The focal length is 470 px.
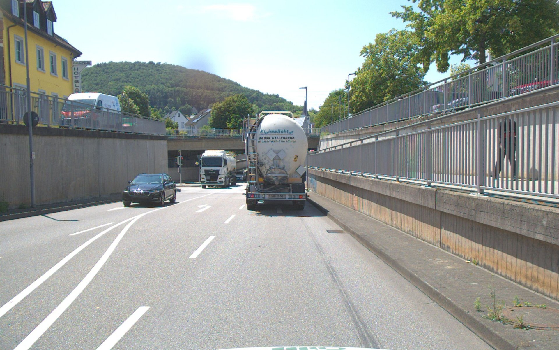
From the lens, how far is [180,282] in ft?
21.9

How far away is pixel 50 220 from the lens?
1504 cm

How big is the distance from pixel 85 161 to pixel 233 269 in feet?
60.8

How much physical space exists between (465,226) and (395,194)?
4100 mm

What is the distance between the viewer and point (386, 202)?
42.9 ft

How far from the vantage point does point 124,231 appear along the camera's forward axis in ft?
40.3

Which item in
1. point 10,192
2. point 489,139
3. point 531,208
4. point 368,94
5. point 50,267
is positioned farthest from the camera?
point 368,94

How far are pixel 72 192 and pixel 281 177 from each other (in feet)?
35.2

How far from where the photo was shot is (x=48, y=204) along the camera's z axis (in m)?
19.8

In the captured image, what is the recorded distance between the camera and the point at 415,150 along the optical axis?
34.9 ft

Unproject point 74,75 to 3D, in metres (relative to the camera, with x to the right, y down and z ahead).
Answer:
(-18.86, -8.23, 42.35)

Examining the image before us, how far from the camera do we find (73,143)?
22327 millimetres

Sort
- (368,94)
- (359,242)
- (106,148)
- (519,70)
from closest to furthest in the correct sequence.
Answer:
(359,242) < (519,70) < (106,148) < (368,94)

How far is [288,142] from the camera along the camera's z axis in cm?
1790

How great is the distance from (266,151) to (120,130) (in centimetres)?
1513

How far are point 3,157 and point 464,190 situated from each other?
1543cm

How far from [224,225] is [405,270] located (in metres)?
7.69

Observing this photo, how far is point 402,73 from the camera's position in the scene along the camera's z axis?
38626 millimetres

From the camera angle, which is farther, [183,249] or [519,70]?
[519,70]

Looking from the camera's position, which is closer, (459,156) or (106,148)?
(459,156)

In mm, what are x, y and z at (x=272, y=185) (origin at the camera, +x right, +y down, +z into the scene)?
(-503, 557, 20685)

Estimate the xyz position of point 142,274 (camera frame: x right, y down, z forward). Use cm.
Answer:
(-216, 148, 716)

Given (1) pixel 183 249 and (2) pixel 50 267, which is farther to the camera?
(1) pixel 183 249
